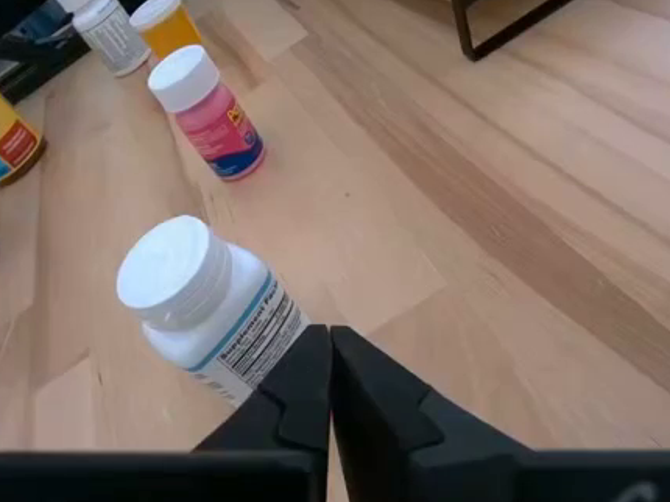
In this image, the white-capped bottle near (x=214, y=306) sits on the gripper's left.
Judging by eye, the white-capped bottle near (x=214, y=306) is 17.4 centimetres from the camera.
